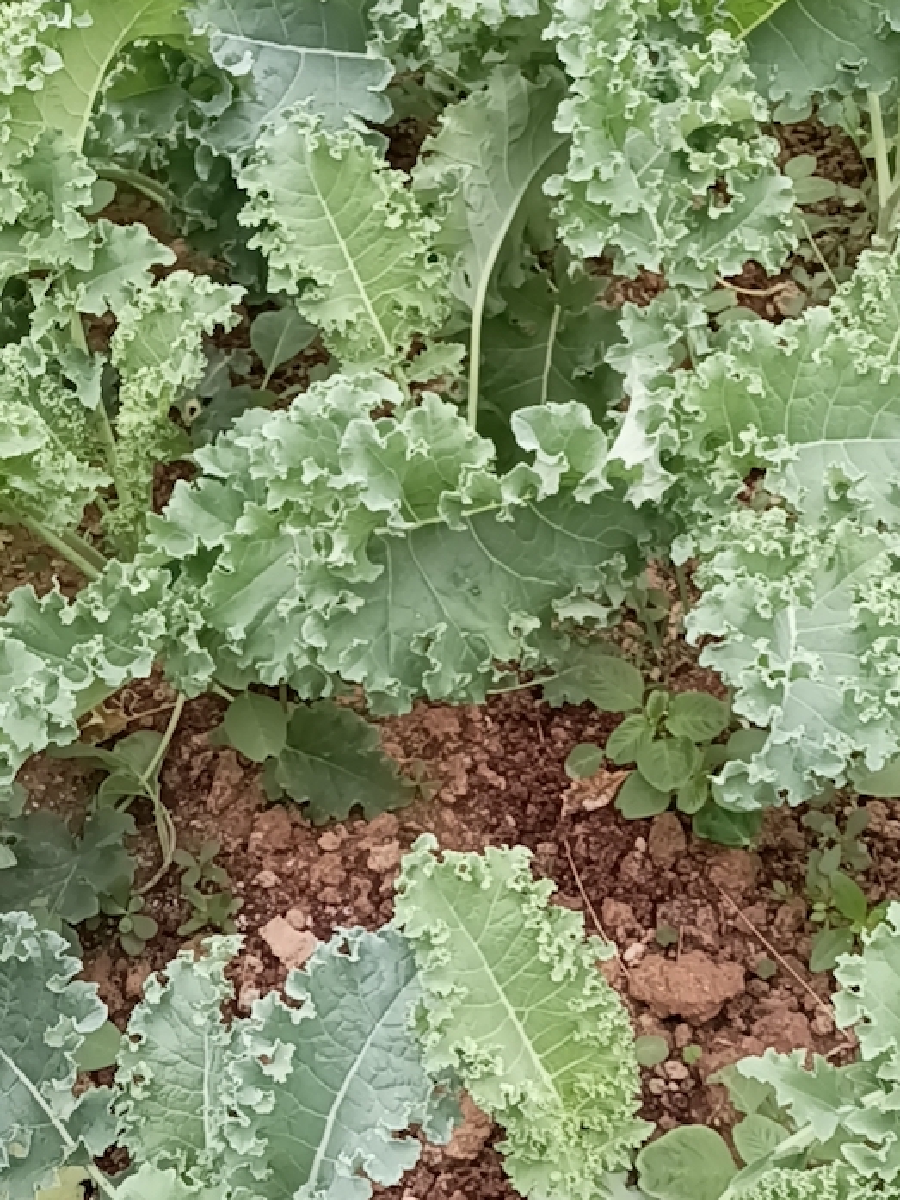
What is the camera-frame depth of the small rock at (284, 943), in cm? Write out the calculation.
Edge pixels: (270, 920), (306, 960)
True span across the view ≈ 8.4 cm
Apparent span = √((306 − 270)² + (960 − 920)²) = 54 px
Focal length ≈ 1420 px
Depth = focal length × true span ÷ apparent span = 1420 × 8.4 ÷ 54 = 220.9 cm
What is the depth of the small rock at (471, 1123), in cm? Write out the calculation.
Edge pixels: (470, 1097), (448, 1159)
True span across the view ≈ 9.6 cm
Apparent span = √((470 − 448)² + (1159 − 1097)²) = 66 px
Depth = focal length × true span ÷ apparent span = 1420 × 9.6 ÷ 66 = 206.5 cm
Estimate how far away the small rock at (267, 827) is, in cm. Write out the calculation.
Edge pixels: (271, 808), (271, 852)
True span across the view ≈ 7.1 cm
Apparent span = 852 − 808 = 44 px
Depth = focal length × true span ÷ apparent span = 1420 × 7.1 ÷ 44 = 229.1 cm
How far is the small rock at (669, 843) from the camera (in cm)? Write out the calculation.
Edge pixels: (666, 812), (666, 868)
True span across the view ≈ 9.1 cm
Apparent span = 868 − 812 = 56 px
Depth = focal length × true span ÷ apparent span = 1420 × 9.1 ÷ 56 = 230.8 cm
